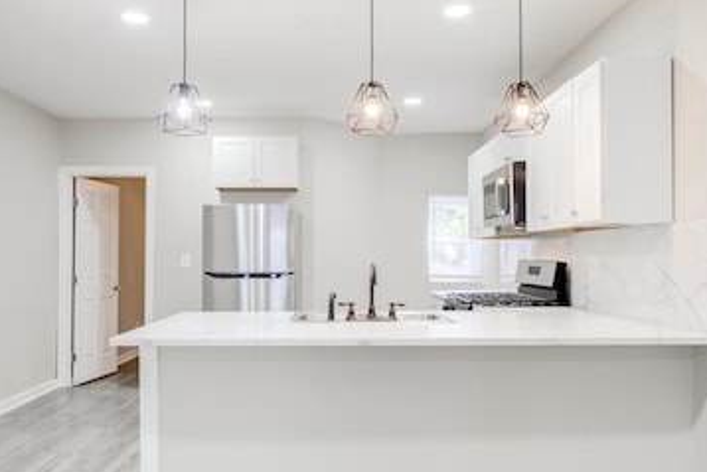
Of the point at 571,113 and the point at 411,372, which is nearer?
the point at 411,372

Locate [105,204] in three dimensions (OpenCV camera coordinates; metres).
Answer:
(-2.50, -0.32, 5.96)

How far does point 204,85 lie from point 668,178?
321 centimetres

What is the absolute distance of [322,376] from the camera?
8.33 ft

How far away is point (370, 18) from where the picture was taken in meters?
3.33

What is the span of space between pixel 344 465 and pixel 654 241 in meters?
1.73

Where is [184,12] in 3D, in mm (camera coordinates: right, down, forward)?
(-898, -1178, 3184)

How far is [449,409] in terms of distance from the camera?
2581 mm

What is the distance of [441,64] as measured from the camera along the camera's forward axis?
4.16m

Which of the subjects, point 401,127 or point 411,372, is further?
point 401,127

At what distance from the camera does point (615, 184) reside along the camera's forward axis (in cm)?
275

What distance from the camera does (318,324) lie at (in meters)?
2.60

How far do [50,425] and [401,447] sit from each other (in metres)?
2.81

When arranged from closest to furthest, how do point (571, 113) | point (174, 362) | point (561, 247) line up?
point (174, 362), point (571, 113), point (561, 247)

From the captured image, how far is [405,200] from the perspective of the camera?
20.3ft

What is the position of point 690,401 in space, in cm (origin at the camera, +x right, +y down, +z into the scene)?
(140, 69, 264)

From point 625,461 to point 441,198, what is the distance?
386cm

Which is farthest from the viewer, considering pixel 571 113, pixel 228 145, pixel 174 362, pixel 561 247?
pixel 228 145

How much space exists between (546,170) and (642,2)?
3.07 feet

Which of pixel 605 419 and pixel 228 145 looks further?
pixel 228 145

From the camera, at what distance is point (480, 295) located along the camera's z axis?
14.8 ft

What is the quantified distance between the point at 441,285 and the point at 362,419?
3.77 m

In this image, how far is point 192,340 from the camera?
218cm
